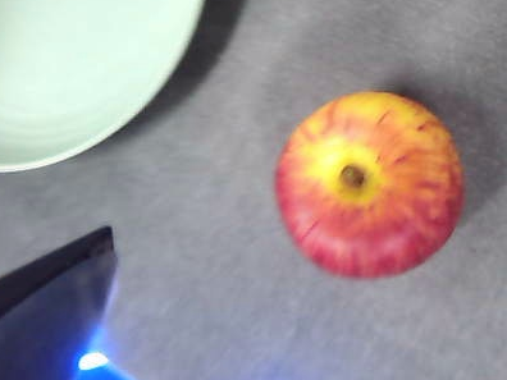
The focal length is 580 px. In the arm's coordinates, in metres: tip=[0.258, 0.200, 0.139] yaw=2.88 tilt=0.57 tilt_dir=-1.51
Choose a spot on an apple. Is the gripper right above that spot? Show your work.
Apple: pixel (368, 173)
Where the gripper would land: (360, 239)
Gap right in the image ~ 0.002 m
Gap up in the image ~ 0.023 m
Image right, in the arm's axes = (cos(yaw), sin(yaw)) = (cos(2.88), sin(2.88)) = (-0.966, 0.259)
Image up, in the arm's axes = (-sin(yaw), cos(yaw)) = (-0.259, -0.966)
Move = gap right * image right + gap up * image up = 0.002 * (-0.966, 0.259) + 0.023 * (-0.259, -0.966) = (-0.008, -0.022) m
Target = tip + move = (0.258, 0.200) + (-0.008, -0.022) = (0.250, 0.178) m
Length of the move = sqrt((-0.008)**2 + (-0.022)**2) = 0.023 m
Lined up (within 0.02 m)? 0.023 >= 0.02, so no
